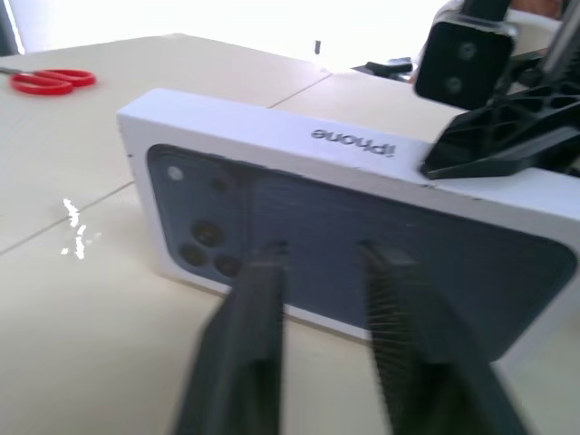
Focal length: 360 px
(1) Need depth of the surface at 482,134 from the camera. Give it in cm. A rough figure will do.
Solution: Approximately 13 cm
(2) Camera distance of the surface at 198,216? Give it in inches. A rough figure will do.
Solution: Approximately 7 in
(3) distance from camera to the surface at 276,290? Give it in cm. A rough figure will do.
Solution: Approximately 7 cm
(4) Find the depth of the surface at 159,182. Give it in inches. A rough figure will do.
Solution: Approximately 7 in
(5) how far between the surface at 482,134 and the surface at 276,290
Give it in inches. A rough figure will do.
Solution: Approximately 4 in
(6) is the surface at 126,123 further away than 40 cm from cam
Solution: No
